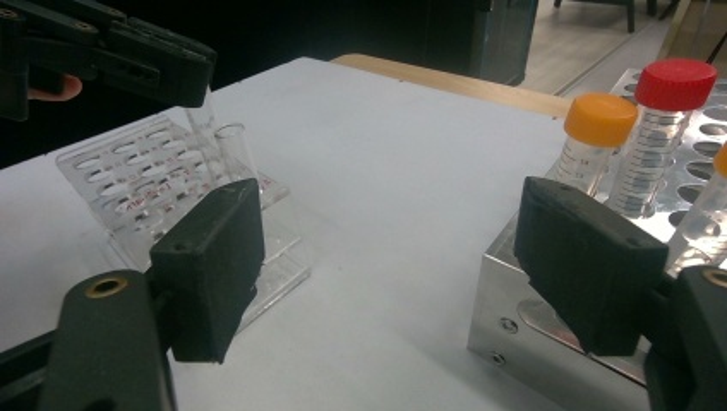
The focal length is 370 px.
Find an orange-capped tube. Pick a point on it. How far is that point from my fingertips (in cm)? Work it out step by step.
Where the fingertips would meet: pixel (392, 227), depth: about 11.2 cm
Orange-capped tube: pixel (602, 115), depth: about 12.4 cm
Ahead = object depth - fingertip depth = 12.4 - 11.2 = 1.2 cm
Right of the fingertips: about 7.1 cm
Down from the fingertips: about -3.7 cm
Straight-line distance = sqrt(ahead^2 + right^2 + down^2) = sqrt(1.2^2 + 7.1^2 + (-3.7)^2) = 8.1 cm
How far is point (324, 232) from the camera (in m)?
0.279
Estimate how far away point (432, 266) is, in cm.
24.5
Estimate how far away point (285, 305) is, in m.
0.229
